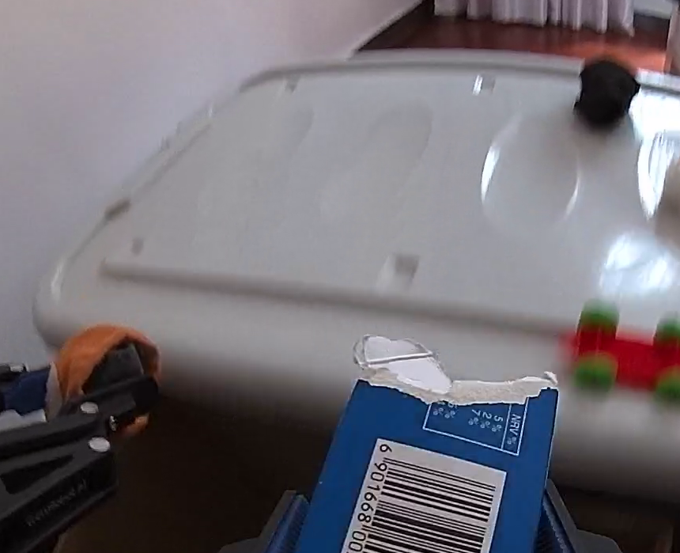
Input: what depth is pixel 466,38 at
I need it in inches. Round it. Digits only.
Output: 65
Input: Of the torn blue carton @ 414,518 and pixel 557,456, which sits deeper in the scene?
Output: pixel 557,456
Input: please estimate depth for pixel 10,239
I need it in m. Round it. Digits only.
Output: 0.57
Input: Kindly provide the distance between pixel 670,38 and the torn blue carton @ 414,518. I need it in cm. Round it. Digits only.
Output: 159
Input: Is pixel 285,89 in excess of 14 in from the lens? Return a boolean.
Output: true
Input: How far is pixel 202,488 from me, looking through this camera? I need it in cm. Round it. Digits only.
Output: 39
